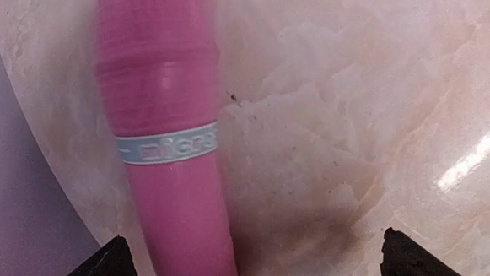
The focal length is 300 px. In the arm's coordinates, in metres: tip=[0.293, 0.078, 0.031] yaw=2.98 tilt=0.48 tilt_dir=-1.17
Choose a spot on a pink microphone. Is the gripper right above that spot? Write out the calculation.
Pink microphone: pixel (156, 49)
Where the gripper would land: (274, 223)
Offset right in the image ≈ -0.026 m
Offset up in the image ≈ 0.069 m
Image right, in the arm's axes = (cos(yaw), sin(yaw)) = (cos(2.98), sin(2.98)) = (-0.987, 0.161)
Image up, in the arm's axes = (-sin(yaw), cos(yaw)) = (-0.161, -0.987)
Move = offset right × image right + offset up × image up = -0.026 × (-0.987, 0.161) + 0.069 × (-0.161, -0.987) = (0.015, -0.072) m
New position = tip + move = (0.293, 0.078) + (0.015, -0.072) = (0.308, 0.006) m
Distance to move = √(0.015² + (-0.072)²) = 0.074 m
Lined up (within 0.02 m)? 0.074 ≥ 0.02, so no
